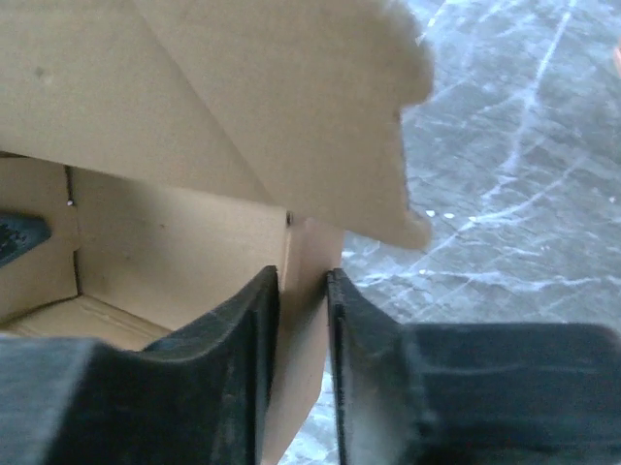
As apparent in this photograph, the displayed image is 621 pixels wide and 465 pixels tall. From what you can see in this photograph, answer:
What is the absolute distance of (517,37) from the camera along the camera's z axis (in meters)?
0.235

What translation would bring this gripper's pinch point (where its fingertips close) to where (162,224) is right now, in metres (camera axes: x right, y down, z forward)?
(-0.080, -0.020, 0.053)

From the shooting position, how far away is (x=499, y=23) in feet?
0.785

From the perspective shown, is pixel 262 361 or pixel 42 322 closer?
pixel 262 361

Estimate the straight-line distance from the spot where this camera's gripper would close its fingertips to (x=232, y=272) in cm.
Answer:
6.0

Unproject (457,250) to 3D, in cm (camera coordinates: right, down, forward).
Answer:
(8.1, 1.2, 22.1)

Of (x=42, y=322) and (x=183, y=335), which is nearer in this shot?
(x=183, y=335)

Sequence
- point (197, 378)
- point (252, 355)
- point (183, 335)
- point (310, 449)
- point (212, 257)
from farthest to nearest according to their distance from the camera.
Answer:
point (310, 449) → point (212, 257) → point (252, 355) → point (183, 335) → point (197, 378)

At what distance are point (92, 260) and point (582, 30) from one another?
1.049 ft

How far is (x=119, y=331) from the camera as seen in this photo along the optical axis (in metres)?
0.201

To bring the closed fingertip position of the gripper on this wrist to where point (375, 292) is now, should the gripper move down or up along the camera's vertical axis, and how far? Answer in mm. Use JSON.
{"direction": "down", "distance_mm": 20}

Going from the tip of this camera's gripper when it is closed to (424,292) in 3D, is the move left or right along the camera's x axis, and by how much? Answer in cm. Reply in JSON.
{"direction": "right", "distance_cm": 6.5}

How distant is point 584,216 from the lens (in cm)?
21.0

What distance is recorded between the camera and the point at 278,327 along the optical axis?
12.9 centimetres

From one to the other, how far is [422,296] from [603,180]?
12.0 cm

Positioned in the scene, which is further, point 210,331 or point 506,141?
point 506,141

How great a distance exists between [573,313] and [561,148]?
0.307ft

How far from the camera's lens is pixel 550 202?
0.215m

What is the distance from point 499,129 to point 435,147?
39 mm

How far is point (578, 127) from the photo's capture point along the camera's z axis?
0.219 metres

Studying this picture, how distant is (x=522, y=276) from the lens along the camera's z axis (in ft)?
0.694

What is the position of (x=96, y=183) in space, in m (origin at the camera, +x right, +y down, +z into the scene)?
(-0.123, -0.026, 0.210)

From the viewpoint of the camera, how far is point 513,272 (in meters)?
0.213

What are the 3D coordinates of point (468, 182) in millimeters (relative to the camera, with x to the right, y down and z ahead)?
(90, -28, 227)

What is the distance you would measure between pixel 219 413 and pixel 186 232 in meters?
0.135

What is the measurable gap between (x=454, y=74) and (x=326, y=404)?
0.217 m

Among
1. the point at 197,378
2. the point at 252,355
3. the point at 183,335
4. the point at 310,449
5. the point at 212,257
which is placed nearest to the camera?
the point at 197,378
